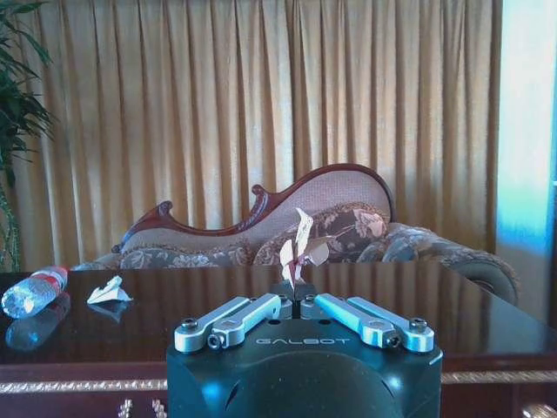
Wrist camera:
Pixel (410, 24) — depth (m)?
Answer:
About 2.488 metres from the camera.
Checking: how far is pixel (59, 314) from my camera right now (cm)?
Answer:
It's roughly 62.0 centimetres from the lens.
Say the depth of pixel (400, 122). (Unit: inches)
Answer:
Maybe 100.7 inches.
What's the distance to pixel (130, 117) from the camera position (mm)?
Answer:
Roughly 2536 millimetres from the viewpoint.
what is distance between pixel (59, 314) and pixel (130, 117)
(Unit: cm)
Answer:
Somewhere around 222.3 centimetres.
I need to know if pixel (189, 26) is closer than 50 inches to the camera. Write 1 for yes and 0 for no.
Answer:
0
